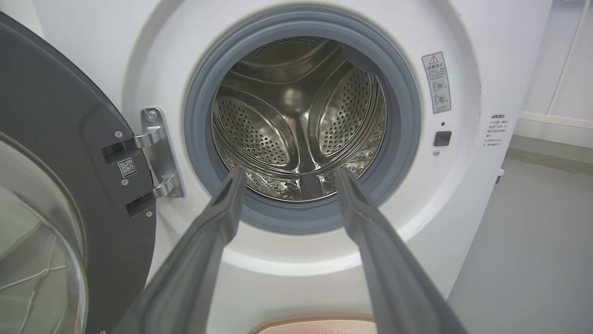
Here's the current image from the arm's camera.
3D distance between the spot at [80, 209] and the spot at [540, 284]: 102.5 centimetres.
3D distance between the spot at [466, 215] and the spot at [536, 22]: 29.1 centimetres.
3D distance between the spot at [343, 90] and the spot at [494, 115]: 42.7 centimetres.
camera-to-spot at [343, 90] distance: 68.4 centimetres.
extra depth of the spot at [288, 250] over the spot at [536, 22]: 17.3 centimetres.
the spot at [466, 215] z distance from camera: 38.2 centimetres.
